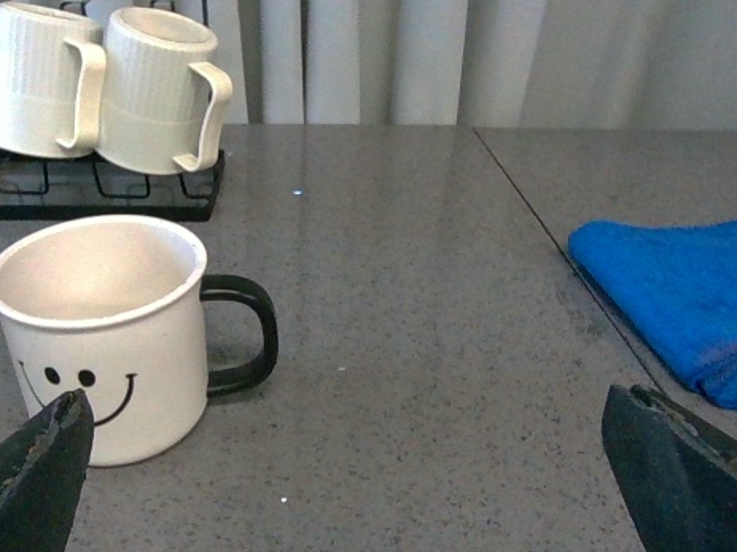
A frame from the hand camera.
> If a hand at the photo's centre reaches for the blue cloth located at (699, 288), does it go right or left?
Right
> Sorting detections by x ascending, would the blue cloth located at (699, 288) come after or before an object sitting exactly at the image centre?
After
